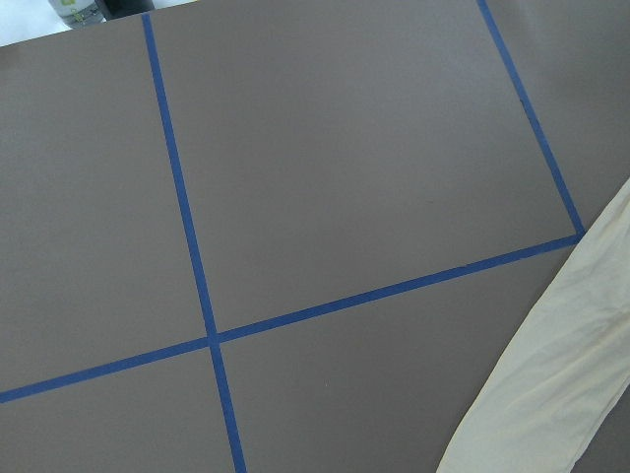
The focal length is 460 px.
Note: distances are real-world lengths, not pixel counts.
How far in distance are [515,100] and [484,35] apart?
0.090m

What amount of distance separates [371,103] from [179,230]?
0.845 ft

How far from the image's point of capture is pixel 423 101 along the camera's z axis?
52.6 centimetres

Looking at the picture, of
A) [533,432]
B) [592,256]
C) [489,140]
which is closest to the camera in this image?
[533,432]

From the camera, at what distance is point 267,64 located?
0.538 meters

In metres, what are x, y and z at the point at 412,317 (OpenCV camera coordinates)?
(0.099, 0.080, 0.466)

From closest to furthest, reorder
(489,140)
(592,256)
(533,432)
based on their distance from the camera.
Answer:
(533,432), (592,256), (489,140)

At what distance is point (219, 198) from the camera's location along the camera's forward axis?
0.498 meters

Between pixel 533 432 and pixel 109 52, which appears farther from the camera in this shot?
pixel 109 52

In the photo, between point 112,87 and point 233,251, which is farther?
point 112,87

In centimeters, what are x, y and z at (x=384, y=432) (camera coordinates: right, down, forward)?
(6.6, 18.5, 44.0)

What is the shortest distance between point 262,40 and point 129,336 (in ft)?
1.203

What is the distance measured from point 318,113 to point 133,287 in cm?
27.6

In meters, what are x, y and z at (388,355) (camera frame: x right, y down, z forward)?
(0.073, 0.116, 0.457)

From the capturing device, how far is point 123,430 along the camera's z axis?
440 millimetres

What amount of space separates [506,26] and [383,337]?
0.401 metres

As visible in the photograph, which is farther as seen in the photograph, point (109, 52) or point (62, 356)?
point (109, 52)

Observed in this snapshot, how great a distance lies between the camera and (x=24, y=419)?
0.443m

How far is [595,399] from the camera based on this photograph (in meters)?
0.443

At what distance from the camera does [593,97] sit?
0.527m

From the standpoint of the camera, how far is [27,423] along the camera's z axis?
442 mm

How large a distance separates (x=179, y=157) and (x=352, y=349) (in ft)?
0.922

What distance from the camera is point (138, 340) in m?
0.461
